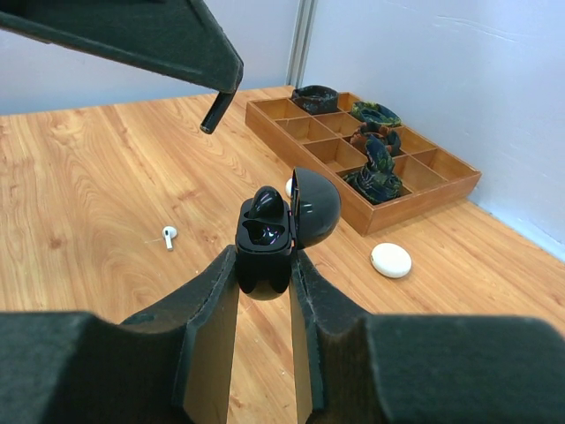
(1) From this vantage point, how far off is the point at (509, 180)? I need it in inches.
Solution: 22.0
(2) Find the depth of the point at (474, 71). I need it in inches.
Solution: 21.9
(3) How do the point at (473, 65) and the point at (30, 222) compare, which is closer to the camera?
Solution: point at (30, 222)
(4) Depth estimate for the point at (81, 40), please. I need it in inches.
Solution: 4.3
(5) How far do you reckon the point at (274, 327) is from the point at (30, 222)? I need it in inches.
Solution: 12.3
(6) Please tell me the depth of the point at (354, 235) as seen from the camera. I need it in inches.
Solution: 18.6
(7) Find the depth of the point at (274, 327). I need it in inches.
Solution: 13.6
